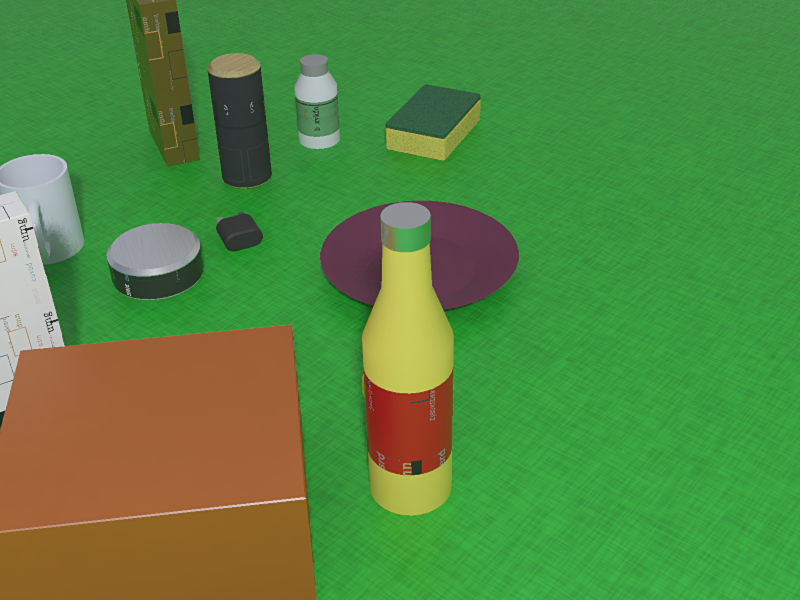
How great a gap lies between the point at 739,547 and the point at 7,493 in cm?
47.9

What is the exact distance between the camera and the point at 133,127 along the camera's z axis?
124.1cm

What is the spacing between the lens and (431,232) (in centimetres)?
103.5

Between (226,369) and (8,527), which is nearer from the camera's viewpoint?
(8,527)

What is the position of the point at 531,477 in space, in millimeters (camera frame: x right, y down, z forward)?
(97, 130, 776)

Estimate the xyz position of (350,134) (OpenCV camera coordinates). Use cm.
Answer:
(-5.7, -19.0, 121.6)

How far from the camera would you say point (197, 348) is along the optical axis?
74.9 centimetres

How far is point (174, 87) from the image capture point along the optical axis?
1.116 m

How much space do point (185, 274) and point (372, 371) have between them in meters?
0.333

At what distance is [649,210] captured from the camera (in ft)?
3.513

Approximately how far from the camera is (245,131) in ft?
3.532

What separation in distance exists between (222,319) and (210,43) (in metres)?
0.628

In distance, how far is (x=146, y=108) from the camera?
1.203 m

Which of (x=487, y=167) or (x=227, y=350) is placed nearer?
(x=227, y=350)

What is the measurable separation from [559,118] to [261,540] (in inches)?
29.22

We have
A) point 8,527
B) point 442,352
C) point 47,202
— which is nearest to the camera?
point 8,527

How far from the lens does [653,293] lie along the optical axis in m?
0.957
